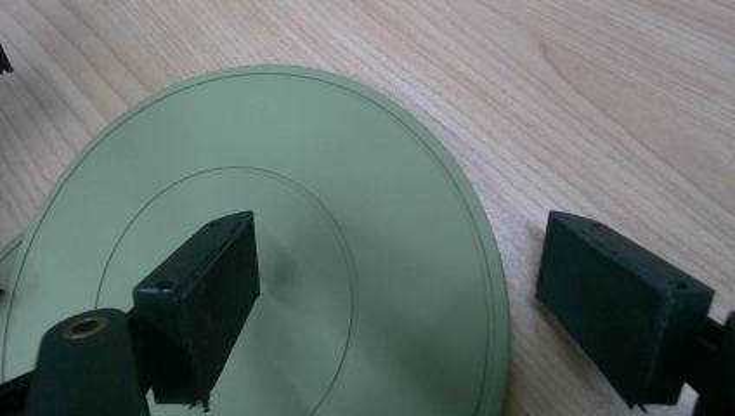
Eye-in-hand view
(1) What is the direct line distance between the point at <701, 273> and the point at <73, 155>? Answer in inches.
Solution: 8.6 in
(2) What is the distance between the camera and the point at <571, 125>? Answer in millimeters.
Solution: 114 mm
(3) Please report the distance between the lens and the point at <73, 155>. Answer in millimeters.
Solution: 154 mm
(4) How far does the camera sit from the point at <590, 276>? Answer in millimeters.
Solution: 73 mm
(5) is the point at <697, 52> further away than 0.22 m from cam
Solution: No
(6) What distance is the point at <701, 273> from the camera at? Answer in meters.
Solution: 0.098 m
